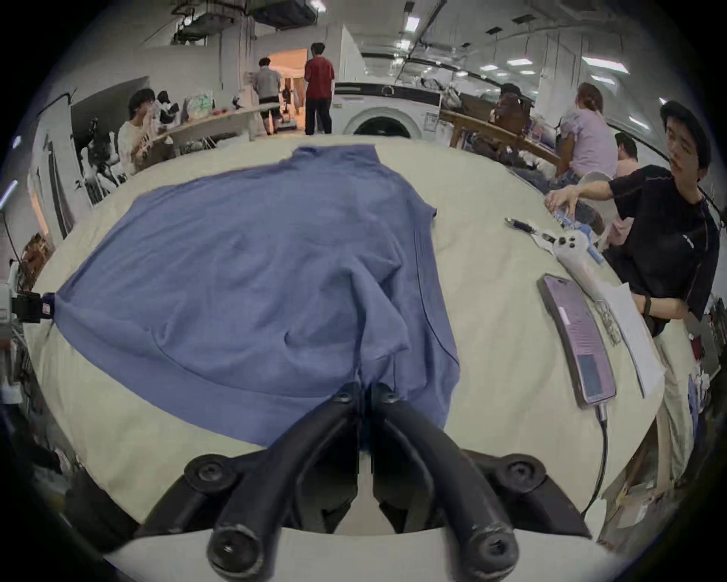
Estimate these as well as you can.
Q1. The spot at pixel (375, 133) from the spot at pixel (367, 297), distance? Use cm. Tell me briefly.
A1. My estimate is 125.0 cm.

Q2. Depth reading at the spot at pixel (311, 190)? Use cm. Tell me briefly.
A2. 28.7 cm from the camera.

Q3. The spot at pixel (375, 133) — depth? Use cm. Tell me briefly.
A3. It's roughly 101.5 cm from the lens.

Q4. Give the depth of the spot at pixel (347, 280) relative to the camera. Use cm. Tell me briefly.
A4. 17.2 cm.

